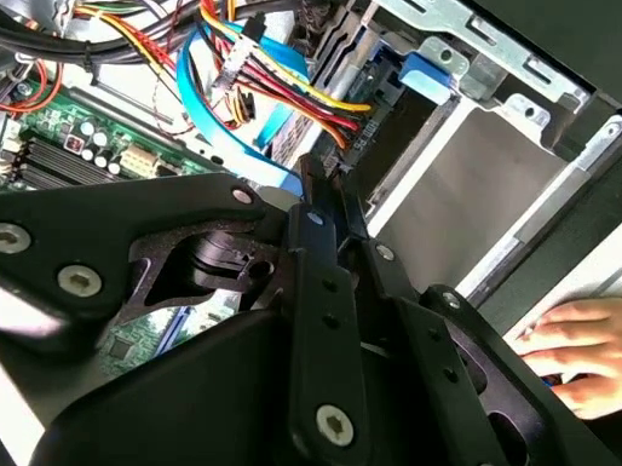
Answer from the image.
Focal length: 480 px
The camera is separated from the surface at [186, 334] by 0.392 meters.
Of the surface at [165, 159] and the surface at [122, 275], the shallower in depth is the surface at [122, 275].
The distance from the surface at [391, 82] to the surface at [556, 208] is 0.073 meters.
